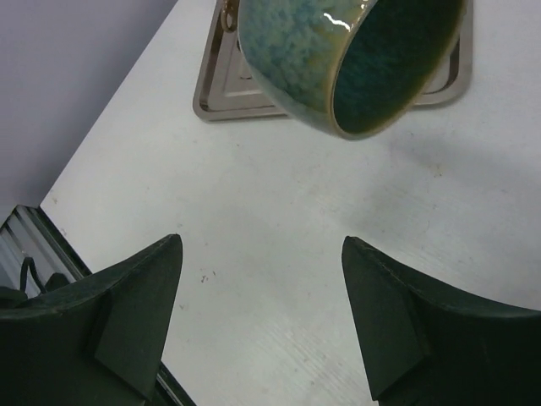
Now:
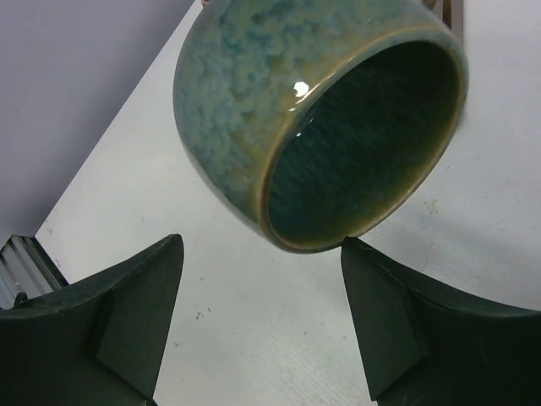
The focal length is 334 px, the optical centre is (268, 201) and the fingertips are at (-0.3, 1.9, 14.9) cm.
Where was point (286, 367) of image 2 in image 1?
[289, 326]
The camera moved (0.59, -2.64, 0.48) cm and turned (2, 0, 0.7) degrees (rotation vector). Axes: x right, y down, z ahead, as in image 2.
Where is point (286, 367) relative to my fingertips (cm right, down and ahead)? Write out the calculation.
Same point in image 1: (289, 326)
Lens distortion: small
Without the rotation = (289, 326) rotated by (-2, 0, -0.7) degrees = (291, 339)
Parallax in y = 339 − 367 = -28 px
Pixels from centre = 339 − 201 = 138 px
Depth = (focal length × move down − pixels from centre × move ahead) / parallax = (334 × (-2.64) − 138 × 0.48) / (-28) = (-881.76 − 66.24) / (-28) = -948 / (-28) = 33.9 cm
Right of the camera ≈ 1.8 cm
Down from the camera ≈ 17.0 cm
From the fingertips = (right, down, depth) − fingertips = (1.8, 17.0, 33.9) − (-0.3, 1.9, 14.9) = (2.1, 15.1, 19.0) cm
Between the fingers? no
